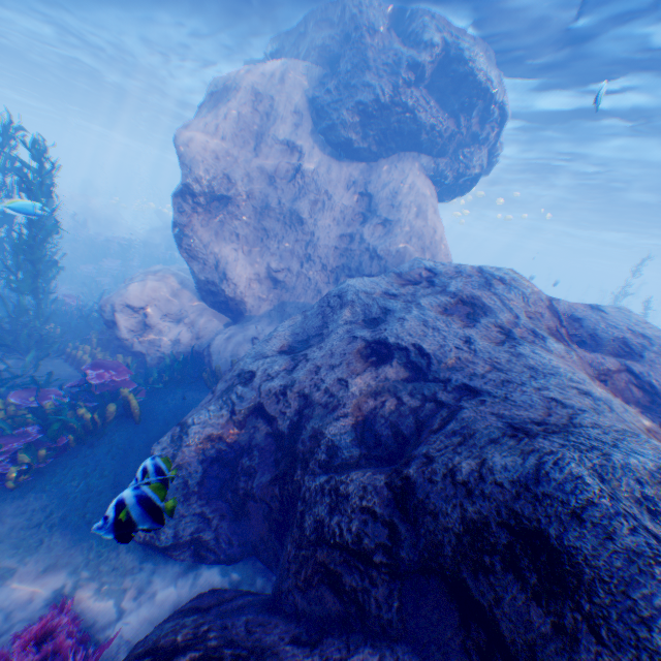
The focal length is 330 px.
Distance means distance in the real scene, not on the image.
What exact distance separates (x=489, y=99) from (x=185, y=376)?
39.8ft

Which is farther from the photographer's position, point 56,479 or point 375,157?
point 375,157

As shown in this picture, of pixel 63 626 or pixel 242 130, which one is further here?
pixel 242 130

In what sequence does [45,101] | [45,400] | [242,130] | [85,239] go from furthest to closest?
[45,101] > [85,239] > [242,130] > [45,400]

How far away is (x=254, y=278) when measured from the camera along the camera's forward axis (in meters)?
10.1

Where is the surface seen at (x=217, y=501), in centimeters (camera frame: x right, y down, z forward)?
(-171, 258, 499)

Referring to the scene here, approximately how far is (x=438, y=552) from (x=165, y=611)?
3.31 meters

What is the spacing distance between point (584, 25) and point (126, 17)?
1782 centimetres

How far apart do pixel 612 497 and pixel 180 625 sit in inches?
160

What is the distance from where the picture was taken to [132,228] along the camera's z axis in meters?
35.1

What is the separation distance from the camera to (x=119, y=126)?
130 ft

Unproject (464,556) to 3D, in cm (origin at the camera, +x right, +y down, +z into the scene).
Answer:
(115, 194, 285)

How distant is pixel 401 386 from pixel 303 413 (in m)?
1.59

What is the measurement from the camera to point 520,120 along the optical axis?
15711 mm

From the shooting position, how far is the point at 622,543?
2229mm

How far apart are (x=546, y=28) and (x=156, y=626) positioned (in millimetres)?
16045

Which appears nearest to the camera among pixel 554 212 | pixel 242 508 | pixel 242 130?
pixel 242 508

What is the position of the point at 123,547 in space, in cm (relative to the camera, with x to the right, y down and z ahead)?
(-279, 293, 445)

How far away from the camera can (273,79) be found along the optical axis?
10.6 metres

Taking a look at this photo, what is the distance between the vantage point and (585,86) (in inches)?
476

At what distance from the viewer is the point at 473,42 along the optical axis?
1088 centimetres

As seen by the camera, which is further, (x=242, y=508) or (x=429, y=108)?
(x=429, y=108)

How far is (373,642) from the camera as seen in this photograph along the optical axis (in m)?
3.05
